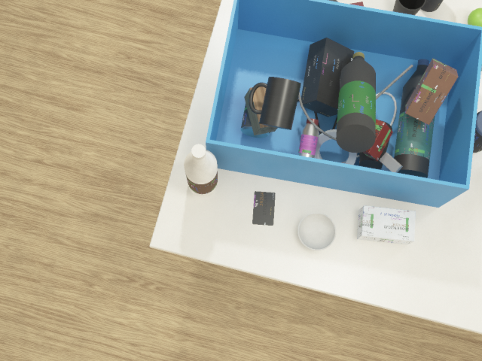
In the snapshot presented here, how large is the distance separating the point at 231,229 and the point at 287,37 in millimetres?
543

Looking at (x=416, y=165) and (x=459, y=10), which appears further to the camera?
(x=459, y=10)

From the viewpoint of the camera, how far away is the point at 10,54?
9.030 ft

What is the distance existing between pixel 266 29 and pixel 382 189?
528mm

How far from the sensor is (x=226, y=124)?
5.714 ft

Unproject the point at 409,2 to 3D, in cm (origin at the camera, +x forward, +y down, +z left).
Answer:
(180.2, -48.1, -45.4)

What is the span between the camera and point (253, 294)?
2552mm

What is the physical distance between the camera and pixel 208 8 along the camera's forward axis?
2.821m

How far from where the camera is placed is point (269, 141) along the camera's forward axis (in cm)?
173.4

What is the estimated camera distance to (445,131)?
1.740m

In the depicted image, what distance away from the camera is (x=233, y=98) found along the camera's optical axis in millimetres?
1759

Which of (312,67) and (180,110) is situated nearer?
(312,67)

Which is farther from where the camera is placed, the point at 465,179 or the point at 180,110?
the point at 180,110

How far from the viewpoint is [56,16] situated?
9.176ft

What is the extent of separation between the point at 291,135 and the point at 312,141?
107mm

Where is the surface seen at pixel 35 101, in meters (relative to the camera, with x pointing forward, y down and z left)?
(2.708, -0.319, 0.836)

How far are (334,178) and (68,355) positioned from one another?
4.582ft

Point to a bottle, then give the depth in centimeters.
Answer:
[201,171], 149.1 centimeters
